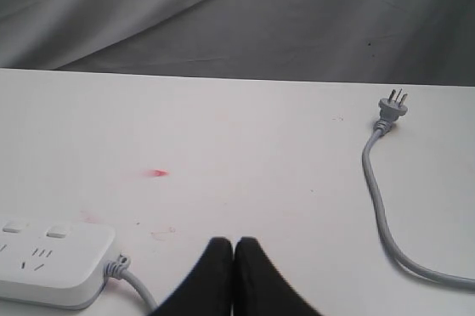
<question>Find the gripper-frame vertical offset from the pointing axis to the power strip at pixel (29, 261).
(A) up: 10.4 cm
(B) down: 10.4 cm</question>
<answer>B</answer>
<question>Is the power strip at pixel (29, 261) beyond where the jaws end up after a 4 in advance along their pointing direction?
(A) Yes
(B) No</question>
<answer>A</answer>
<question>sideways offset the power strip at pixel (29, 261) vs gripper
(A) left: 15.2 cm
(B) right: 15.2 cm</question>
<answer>A</answer>
